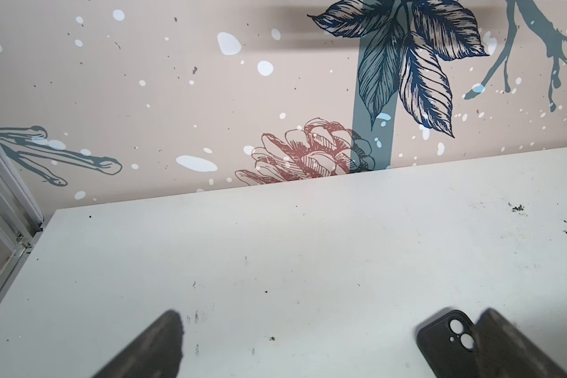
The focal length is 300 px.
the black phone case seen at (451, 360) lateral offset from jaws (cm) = right by 14
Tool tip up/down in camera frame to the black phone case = down
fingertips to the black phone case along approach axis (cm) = 15
